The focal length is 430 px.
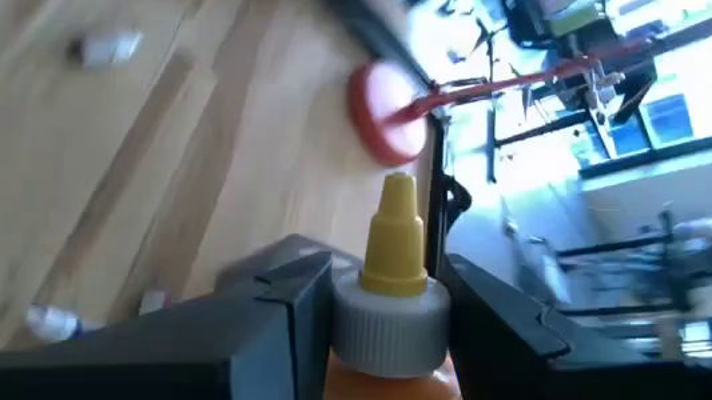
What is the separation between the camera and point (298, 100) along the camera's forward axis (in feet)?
1.597

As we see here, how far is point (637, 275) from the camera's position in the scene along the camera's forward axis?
3505 mm

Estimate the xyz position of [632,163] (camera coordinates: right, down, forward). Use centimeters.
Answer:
(281.6, -37.5, 440.0)

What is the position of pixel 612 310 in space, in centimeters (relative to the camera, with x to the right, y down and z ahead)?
(190.8, 82.1, 322.5)

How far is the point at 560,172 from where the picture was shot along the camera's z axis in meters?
4.334

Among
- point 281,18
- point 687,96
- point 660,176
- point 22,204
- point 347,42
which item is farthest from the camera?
point 660,176

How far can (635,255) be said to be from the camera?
11.621 ft

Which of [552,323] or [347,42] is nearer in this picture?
[552,323]

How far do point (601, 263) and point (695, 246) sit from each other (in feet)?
2.236

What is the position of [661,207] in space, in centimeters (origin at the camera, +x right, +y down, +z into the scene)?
(305.4, 7.4, 431.7)

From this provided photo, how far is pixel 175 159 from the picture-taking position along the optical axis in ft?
1.149

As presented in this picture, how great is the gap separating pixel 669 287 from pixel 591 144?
1679 mm

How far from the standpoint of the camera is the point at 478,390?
7.9 centimetres

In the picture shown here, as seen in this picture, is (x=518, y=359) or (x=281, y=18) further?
(x=281, y=18)

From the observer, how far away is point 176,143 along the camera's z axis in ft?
1.164

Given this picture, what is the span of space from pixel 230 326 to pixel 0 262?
0.900 ft

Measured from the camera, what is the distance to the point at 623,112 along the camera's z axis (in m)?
3.141

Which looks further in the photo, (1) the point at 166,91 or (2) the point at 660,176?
(2) the point at 660,176

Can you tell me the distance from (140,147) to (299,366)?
1.032 feet

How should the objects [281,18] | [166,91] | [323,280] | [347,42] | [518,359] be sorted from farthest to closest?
[347,42]
[281,18]
[166,91]
[323,280]
[518,359]

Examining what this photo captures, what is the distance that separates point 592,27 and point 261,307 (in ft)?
9.401

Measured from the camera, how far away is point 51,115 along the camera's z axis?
0.941ft

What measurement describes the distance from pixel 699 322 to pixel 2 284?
142.26 inches
